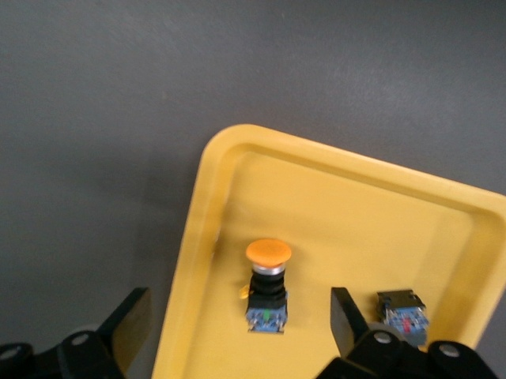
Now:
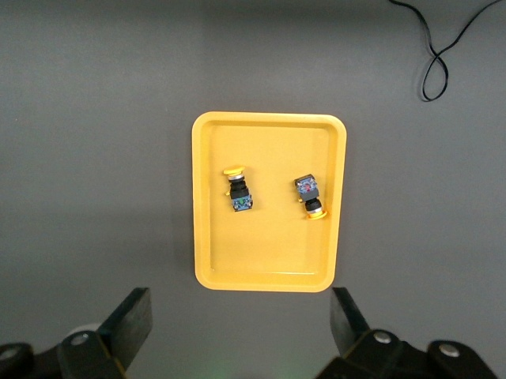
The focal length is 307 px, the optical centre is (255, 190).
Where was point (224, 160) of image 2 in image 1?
[252, 223]
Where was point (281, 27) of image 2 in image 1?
out of view
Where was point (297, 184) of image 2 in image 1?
[387, 310]
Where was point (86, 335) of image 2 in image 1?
on the gripper
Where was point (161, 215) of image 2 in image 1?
[109, 290]
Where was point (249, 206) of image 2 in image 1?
[279, 327]
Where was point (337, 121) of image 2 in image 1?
out of view
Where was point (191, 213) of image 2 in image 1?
[165, 300]
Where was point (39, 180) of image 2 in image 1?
out of view
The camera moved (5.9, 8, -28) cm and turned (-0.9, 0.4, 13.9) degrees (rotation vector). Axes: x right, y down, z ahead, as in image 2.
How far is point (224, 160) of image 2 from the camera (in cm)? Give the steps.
Match in image 1: (252, 223)
Lens distortion: small
With the camera's turn undone = (252, 223) rotated by (0.9, -0.4, -13.9) degrees = (257, 218)
Shift in y = 218 - 160 = 58 px
Pixels from centre = 218 - 190 = 28 px
Depth = (focal length * move down - pixels from centre * move ahead) / shift = (307 * 8 - 28 * (-28)) / 58 = (2456 - (-784)) / 58 = 3240 / 58 = 55.9 cm
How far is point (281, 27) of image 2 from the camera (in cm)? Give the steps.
Match in image 1: out of view, so can't triangulate
Estimated depth: about 51.2 cm
